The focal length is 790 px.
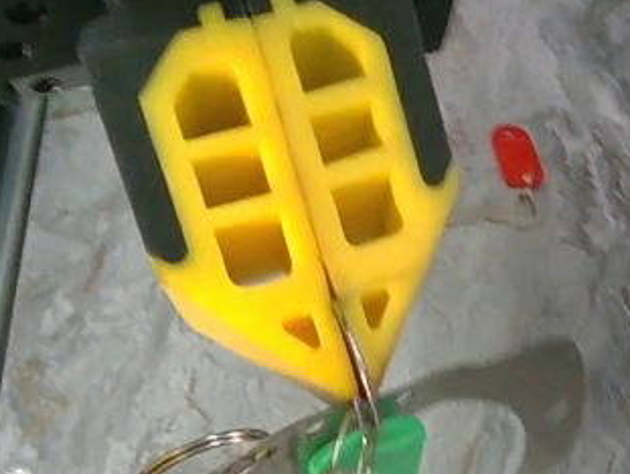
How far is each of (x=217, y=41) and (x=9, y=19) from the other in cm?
4.2

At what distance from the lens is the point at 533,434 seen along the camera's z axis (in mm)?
315

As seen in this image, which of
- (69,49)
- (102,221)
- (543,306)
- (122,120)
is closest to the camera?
(122,120)

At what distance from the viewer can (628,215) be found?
1.282ft

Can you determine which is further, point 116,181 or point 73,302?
point 116,181

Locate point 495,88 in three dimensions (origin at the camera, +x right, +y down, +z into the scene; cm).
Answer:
(10.5, -8.7, 45.2)

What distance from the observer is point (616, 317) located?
352 mm

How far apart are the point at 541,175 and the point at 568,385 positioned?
123 mm

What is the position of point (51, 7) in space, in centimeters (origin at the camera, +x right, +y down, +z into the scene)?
(-4.4, -3.9, 14.0)

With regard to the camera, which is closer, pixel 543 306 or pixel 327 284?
pixel 327 284

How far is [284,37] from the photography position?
0.12 m

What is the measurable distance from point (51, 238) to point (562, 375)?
0.24 m

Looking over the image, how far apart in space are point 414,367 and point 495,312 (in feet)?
0.16

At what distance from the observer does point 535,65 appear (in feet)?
1.53

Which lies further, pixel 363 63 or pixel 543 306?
pixel 543 306

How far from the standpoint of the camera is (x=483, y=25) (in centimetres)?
49.1

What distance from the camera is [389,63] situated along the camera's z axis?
12.6cm

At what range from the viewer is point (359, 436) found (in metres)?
0.13

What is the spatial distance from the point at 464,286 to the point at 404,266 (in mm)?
243

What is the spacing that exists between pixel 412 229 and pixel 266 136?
27mm

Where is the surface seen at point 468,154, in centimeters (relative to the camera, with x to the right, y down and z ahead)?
(8.3, -4.4, 41.7)

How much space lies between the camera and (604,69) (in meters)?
0.47

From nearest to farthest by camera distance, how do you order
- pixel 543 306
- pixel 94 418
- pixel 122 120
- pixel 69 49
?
pixel 122 120
pixel 69 49
pixel 94 418
pixel 543 306
